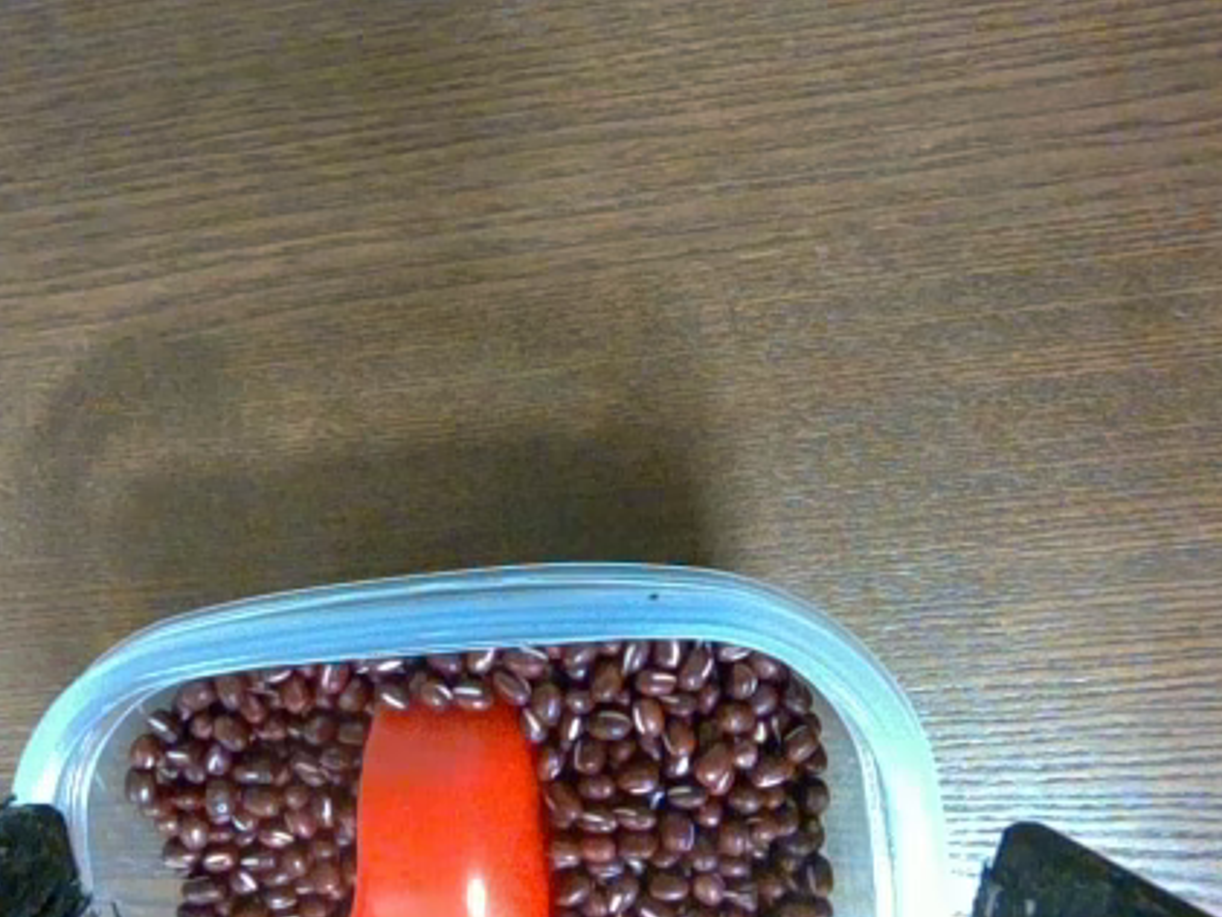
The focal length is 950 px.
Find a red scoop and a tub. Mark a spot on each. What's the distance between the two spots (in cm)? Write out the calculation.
Red scoop: at (454, 834), depth ≈ 16.8 cm
Tub: at (889, 843), depth ≈ 15.2 cm
Offset across the image ≈ 7.2 cm
Depth offset = 16.8 - 15.2 = 1.6 cm
Straight-line distance = √(offset across the image² + depth offset²) = √(7.2² + 1.6²) = 7.4 cm
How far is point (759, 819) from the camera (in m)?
0.177
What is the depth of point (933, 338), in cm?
21.3
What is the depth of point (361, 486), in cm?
23.0
